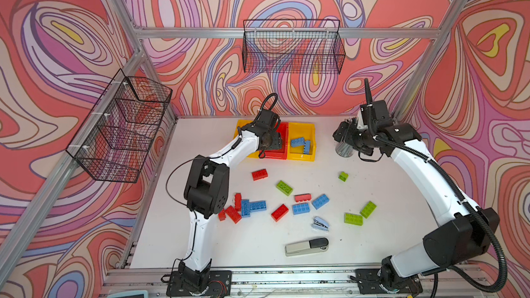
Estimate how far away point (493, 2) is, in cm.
72.6
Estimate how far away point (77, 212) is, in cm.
66.2
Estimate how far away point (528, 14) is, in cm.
61.6
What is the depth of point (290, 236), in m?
0.852
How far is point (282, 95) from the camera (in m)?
1.201
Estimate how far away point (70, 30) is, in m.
0.649
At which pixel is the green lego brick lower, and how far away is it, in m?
(355, 219), 0.867 m
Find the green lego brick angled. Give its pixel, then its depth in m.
(369, 207), 0.901 m
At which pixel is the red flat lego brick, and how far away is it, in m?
(300, 197), 0.925 m
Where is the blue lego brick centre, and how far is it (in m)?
(301, 208), 0.902 m
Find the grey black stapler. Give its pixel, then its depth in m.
(320, 244), 0.780 m
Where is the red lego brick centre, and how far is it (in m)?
(277, 214), 0.878 m
